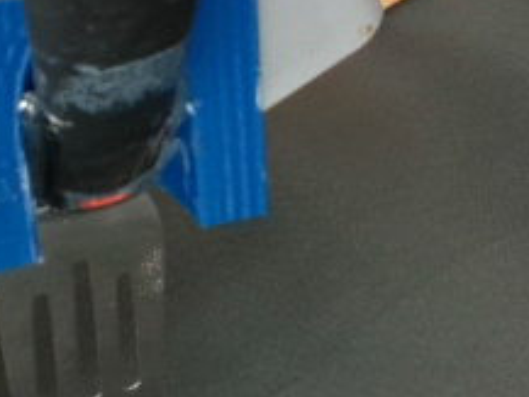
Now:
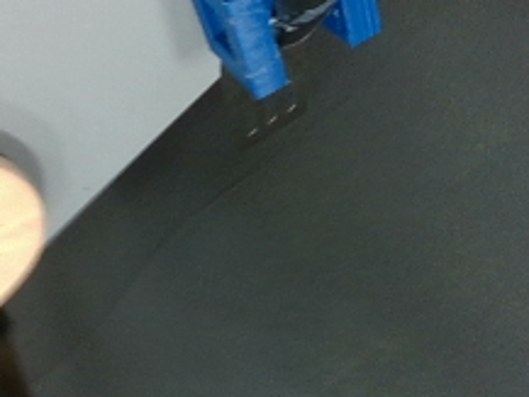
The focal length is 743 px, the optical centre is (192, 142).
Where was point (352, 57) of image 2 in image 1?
[308, 317]
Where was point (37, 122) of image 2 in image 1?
out of view
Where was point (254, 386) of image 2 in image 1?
out of view
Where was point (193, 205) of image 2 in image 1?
out of view
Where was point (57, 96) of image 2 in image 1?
out of view
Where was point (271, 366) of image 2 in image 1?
out of view
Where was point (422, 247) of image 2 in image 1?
out of view
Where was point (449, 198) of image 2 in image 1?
out of view
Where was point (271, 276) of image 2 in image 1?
out of view
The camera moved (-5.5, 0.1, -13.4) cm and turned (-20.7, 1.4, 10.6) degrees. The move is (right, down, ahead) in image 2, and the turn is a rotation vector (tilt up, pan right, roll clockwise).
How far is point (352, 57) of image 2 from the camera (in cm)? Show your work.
In image 1: (308, 317)
Lens distortion: small
With the camera's turn undone = (308, 317) rotated by (20.7, -1.4, -10.6) degrees = (293, 24)
Disparity in x = 293 − 352 = -59 px
Pixels from centre = 293 − 192 = 101 px
Depth = (focal length × move right − pixels from centre × move ahead) / disparity = (743 × (-5.5) − 101 × (-13.4)) / (-59) = (-4086.5 − (-1353.4)) / (-59) = -2733.1 / (-59) = 46.3 cm
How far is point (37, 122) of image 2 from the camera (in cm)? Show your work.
In image 1: out of view, so can't triangulate
Depth ≈ 27.7 cm
